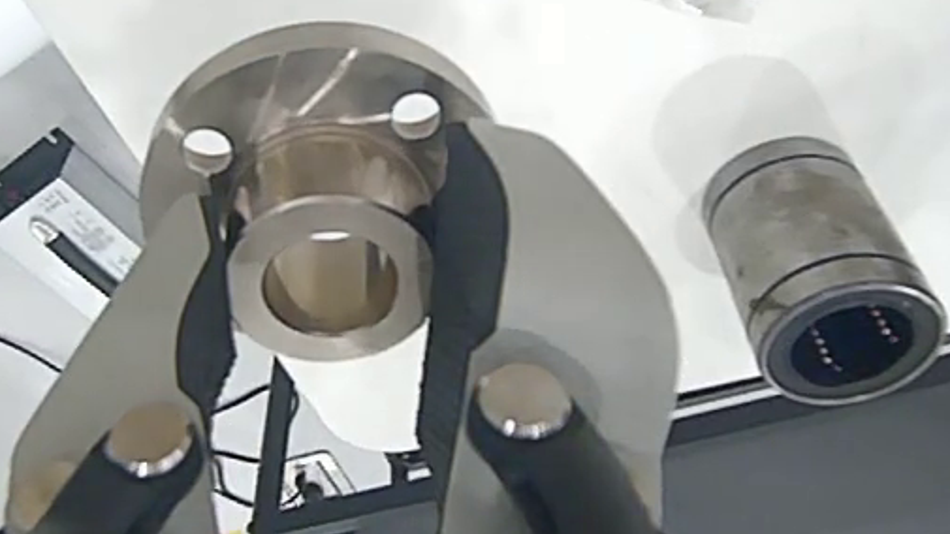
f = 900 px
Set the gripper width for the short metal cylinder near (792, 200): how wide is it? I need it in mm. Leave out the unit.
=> 51
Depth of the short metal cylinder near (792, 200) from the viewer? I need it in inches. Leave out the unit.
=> 10.8
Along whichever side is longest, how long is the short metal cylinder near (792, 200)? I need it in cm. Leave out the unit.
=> 8.6
